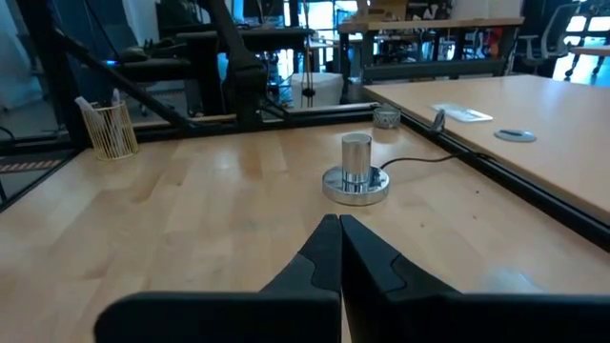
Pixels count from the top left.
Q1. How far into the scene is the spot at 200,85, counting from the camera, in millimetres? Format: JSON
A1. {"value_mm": 1080}

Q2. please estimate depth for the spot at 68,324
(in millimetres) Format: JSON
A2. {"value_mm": 261}

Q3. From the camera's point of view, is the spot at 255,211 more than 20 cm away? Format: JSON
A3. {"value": true}

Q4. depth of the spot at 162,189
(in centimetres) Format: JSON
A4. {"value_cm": 49.4}

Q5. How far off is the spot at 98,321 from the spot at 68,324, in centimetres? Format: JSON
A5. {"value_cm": 30.8}

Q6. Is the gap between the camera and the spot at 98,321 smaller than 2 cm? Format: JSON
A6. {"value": false}

